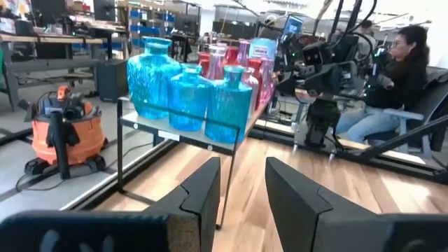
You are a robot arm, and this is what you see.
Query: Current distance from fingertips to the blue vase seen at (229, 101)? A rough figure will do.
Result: 0.21 m.
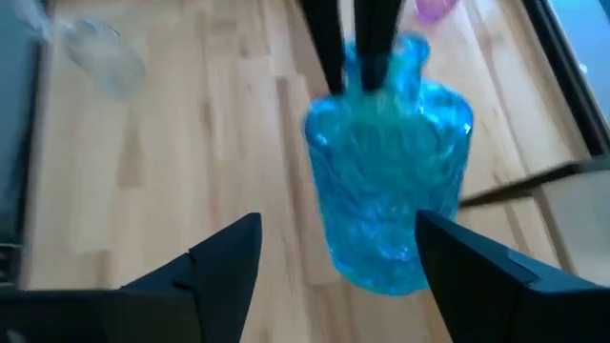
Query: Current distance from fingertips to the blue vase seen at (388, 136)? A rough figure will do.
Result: 0.03 m.
